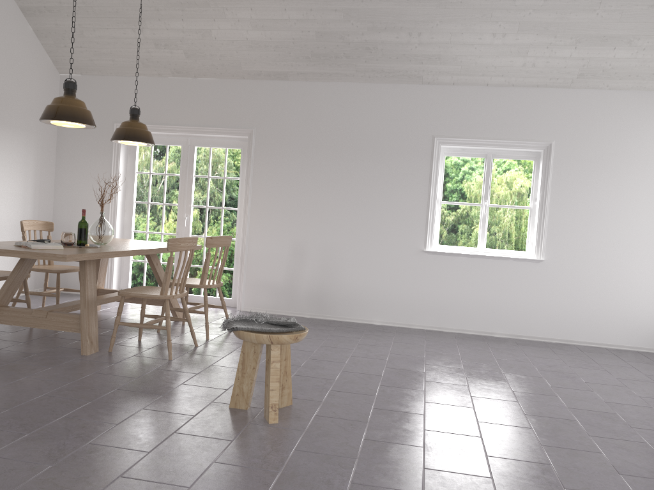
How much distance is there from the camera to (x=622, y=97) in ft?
18.9

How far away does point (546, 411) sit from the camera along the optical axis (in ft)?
11.7

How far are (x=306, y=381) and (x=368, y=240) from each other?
105 inches

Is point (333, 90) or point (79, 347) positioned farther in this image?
point (333, 90)

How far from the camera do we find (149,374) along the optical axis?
147 inches

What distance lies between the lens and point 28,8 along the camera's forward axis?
6.08 meters

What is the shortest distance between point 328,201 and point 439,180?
1.25 m

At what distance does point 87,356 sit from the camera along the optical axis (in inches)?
160

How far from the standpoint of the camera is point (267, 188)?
6.42 meters

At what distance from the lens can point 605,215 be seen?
19.1 feet

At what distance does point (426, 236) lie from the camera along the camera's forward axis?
6.13 metres

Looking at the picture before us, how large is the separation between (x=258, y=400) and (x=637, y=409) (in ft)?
8.15

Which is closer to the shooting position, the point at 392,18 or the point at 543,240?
the point at 392,18

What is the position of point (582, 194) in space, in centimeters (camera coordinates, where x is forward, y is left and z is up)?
(584, -264, 52)

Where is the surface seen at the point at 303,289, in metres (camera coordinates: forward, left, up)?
(6.39, 0.26, -0.50)

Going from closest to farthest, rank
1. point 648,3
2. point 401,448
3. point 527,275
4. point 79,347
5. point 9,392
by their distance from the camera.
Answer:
point 401,448
point 9,392
point 79,347
point 648,3
point 527,275

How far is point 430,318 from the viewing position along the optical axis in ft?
20.2

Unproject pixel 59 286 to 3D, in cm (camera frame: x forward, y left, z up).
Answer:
(532, 252, -39)

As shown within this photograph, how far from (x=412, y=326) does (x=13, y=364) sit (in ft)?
12.7

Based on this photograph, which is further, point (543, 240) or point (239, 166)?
point (239, 166)

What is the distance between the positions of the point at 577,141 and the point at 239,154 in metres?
3.71

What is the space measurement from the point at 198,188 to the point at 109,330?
2.33 m

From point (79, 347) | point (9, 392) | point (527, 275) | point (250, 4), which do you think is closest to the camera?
point (9, 392)
